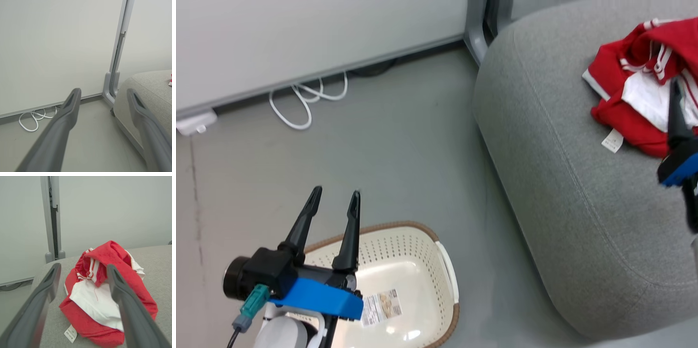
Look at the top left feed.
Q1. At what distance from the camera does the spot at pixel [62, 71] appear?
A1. 26.2 in

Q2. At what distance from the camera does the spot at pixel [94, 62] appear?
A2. 28.1 in

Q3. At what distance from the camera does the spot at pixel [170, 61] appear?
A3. 40.8 in

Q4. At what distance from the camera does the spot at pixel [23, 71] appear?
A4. 23.1 in

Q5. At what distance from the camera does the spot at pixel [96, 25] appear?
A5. 23.8 in

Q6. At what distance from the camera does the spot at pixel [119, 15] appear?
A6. 24.6 in

